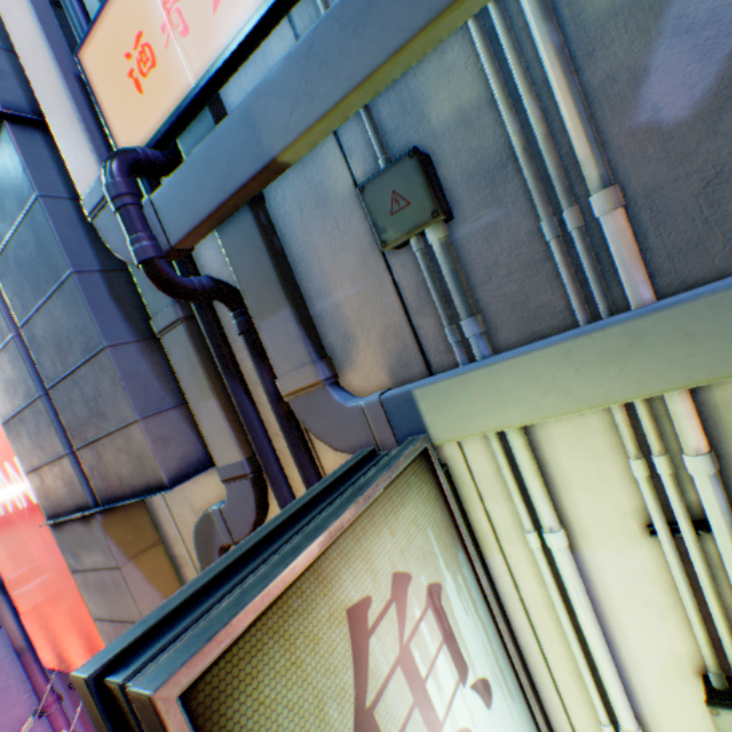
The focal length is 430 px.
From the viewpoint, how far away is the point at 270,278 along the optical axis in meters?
2.21

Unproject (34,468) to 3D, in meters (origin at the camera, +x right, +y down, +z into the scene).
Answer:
(-2.97, 0.92, 3.73)

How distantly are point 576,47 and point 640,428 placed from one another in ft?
4.68

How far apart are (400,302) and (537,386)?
0.78 m

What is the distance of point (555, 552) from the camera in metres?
1.91

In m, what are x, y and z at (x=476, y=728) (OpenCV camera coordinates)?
(0.41, 1.35, 1.54)

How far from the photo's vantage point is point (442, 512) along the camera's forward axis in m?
1.83

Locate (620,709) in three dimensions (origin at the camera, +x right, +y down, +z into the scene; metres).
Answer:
(1.17, 1.58, 1.92)

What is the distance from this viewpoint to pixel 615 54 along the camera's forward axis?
60.1 inches

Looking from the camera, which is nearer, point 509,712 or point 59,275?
point 509,712

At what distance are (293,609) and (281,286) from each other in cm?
154

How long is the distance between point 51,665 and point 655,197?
834cm

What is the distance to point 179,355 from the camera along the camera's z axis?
2841 millimetres

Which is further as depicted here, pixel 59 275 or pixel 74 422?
pixel 74 422

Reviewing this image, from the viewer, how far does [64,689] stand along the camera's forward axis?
6.39 m

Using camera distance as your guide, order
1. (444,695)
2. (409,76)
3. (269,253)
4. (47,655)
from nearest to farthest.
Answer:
1. (444,695)
2. (409,76)
3. (269,253)
4. (47,655)

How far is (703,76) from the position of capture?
4.69 ft

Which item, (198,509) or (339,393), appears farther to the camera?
(198,509)

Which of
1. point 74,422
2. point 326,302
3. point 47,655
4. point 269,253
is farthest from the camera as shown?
point 47,655

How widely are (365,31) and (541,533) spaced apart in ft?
7.20

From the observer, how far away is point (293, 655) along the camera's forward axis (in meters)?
1.03

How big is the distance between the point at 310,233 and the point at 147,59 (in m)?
1.14

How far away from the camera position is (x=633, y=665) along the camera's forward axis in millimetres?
1954
